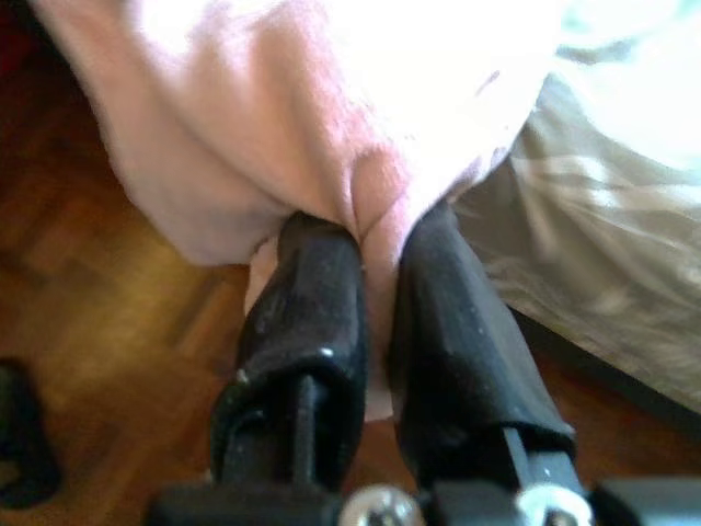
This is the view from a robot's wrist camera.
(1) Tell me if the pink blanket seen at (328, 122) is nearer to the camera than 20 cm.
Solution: yes
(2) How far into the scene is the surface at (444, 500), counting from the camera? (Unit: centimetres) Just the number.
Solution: 5.6
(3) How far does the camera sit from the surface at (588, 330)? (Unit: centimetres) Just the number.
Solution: 47.4
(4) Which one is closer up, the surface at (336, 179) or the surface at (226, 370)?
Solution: surface at (336, 179)
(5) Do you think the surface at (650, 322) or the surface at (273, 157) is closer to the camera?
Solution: surface at (273, 157)
